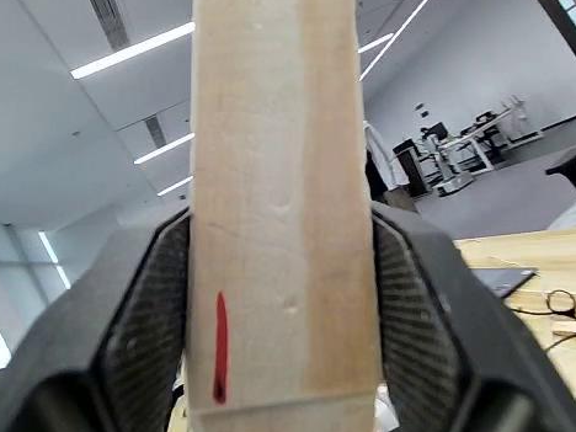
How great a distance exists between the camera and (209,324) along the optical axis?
0.245ft

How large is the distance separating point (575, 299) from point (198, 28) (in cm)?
82.1

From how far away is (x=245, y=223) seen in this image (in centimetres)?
7.7

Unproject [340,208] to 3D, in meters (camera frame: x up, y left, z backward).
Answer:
(0.002, -0.011, -0.078)

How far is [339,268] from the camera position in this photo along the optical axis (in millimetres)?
77

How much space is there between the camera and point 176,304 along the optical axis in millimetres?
73

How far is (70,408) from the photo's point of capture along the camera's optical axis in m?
0.05

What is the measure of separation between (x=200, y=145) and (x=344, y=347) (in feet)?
0.17

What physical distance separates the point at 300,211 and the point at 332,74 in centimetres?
3.2

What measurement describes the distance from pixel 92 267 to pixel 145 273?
0.033ft

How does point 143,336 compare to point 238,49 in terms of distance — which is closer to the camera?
point 143,336

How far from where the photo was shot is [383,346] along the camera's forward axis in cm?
7.9

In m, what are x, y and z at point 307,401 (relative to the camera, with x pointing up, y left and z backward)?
(-0.037, -0.004, -0.075)

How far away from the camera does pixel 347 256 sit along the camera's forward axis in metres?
0.08

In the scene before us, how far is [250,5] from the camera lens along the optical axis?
8.4 centimetres

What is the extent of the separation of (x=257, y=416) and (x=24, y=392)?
0.04m

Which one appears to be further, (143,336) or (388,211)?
(388,211)

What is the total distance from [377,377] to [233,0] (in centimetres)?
8.8

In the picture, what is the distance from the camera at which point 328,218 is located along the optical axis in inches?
3.05

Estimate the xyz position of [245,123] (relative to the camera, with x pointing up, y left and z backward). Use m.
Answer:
(0.020, 0.009, -0.080)
